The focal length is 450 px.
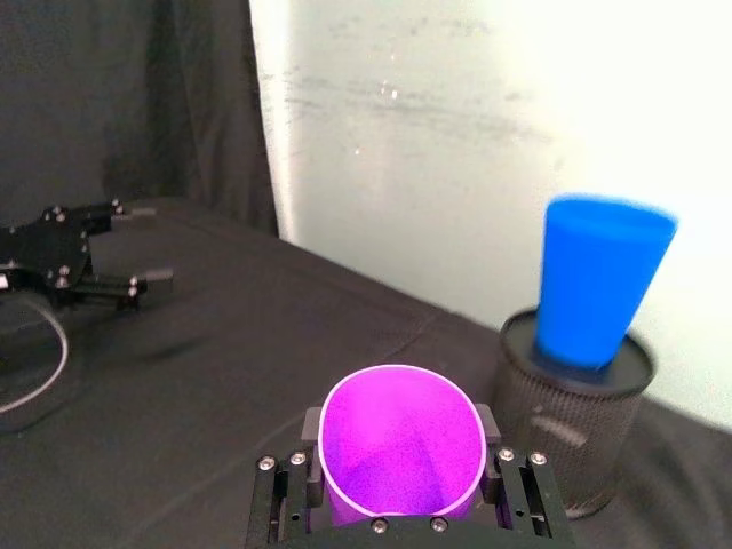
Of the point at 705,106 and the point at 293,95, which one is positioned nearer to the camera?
the point at 705,106

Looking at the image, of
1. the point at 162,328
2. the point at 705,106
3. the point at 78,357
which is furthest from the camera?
the point at 705,106

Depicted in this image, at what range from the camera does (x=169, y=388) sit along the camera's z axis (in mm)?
361

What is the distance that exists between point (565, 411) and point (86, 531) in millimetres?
274

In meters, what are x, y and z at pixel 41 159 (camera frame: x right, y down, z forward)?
(-0.501, -0.179, 0.691)

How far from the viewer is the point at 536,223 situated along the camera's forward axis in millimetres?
691

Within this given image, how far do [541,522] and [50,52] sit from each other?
843mm

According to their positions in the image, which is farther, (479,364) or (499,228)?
(499,228)

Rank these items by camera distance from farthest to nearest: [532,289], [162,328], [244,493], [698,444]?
[532,289] → [162,328] → [698,444] → [244,493]

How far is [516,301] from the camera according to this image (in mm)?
759

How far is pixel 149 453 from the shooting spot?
0.993 ft

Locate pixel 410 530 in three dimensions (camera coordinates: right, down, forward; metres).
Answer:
(0.010, 0.056, 0.099)

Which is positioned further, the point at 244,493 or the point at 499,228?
the point at 499,228

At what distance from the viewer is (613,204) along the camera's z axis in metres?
0.256

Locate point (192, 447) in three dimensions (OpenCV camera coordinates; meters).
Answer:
(-0.119, 0.119, 0.308)

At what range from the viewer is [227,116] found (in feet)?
2.885

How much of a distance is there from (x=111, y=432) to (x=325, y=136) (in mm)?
739

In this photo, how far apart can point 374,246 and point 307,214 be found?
0.208 meters

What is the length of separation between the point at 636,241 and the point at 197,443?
11.63 inches

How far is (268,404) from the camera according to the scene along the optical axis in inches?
13.75

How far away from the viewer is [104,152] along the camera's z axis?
744 millimetres

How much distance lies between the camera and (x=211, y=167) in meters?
0.907

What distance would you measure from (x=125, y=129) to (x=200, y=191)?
7.51 inches
